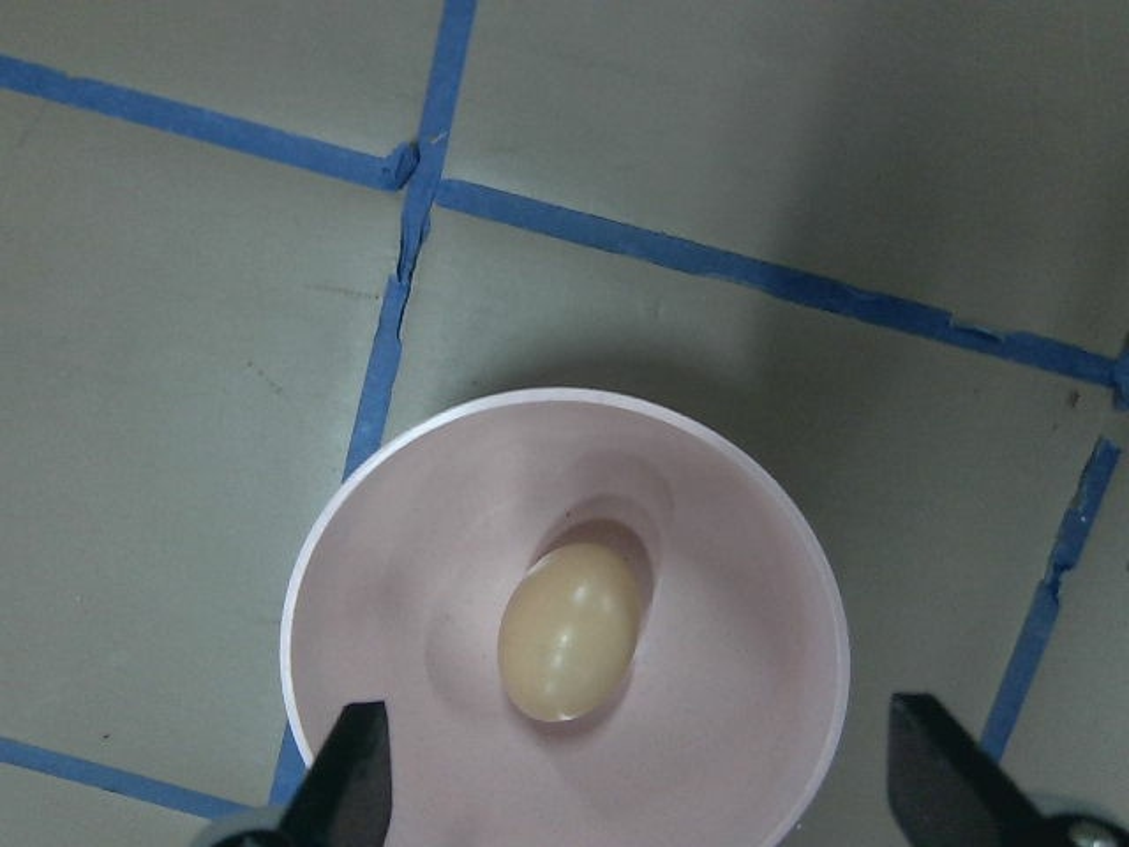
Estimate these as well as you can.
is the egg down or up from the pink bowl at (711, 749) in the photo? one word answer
up
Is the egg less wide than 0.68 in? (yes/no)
no
